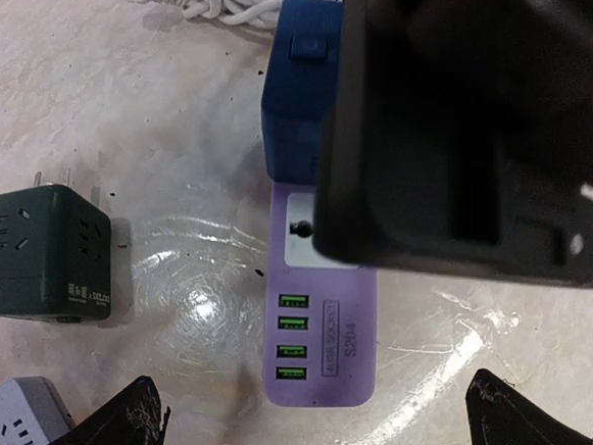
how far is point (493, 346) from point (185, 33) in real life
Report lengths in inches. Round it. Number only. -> 11
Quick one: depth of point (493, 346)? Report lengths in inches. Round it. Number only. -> 7
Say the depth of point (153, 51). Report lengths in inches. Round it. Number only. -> 9
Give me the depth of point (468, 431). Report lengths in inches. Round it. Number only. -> 6
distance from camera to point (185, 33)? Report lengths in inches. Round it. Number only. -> 9
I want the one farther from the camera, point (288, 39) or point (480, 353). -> point (480, 353)
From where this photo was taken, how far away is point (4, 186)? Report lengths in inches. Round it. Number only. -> 8
